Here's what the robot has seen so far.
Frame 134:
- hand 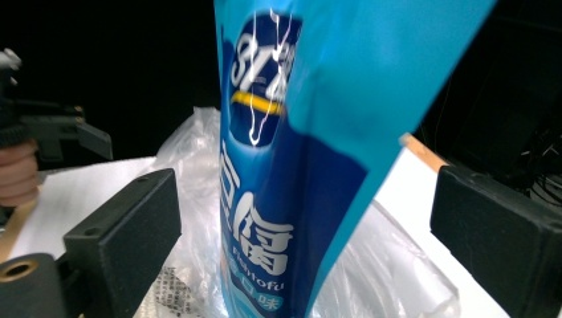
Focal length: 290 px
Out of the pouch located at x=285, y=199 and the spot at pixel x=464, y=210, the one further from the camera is the pouch located at x=285, y=199.
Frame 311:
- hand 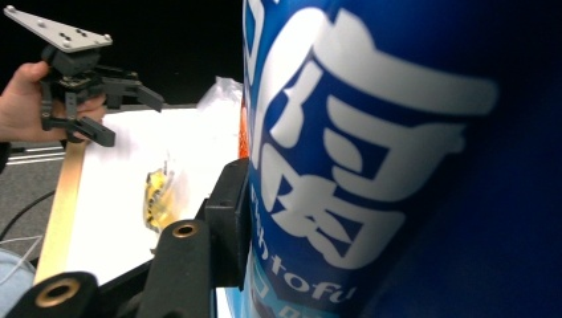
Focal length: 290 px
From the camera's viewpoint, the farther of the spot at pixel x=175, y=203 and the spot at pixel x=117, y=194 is the spot at pixel x=117, y=194.
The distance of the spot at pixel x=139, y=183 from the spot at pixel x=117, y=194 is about 3.1 cm.
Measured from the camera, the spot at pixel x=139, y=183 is 40.3 cm away.
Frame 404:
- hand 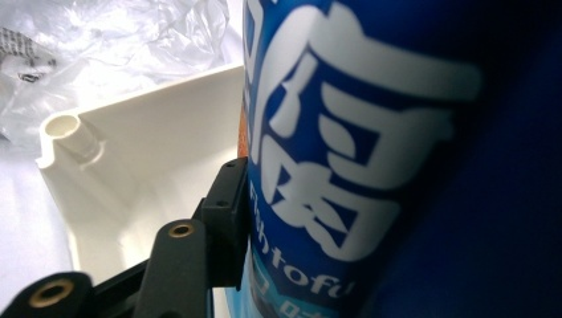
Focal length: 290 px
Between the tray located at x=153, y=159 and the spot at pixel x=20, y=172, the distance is 11.3 cm.
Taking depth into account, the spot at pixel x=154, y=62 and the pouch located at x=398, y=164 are 22.5 cm apart.
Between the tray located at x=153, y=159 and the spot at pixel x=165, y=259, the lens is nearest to the spot at pixel x=165, y=259.
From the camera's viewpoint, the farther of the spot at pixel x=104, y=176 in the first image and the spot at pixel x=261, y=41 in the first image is the spot at pixel x=104, y=176 in the first image.
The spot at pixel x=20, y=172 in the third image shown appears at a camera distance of 22.5 cm.
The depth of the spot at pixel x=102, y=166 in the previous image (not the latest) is 41.1 cm.
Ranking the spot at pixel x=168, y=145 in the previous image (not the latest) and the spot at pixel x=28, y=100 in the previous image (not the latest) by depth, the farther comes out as the spot at pixel x=168, y=145 in the previous image (not the latest).
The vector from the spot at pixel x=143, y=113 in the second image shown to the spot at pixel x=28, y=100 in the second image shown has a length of 17.5 cm.
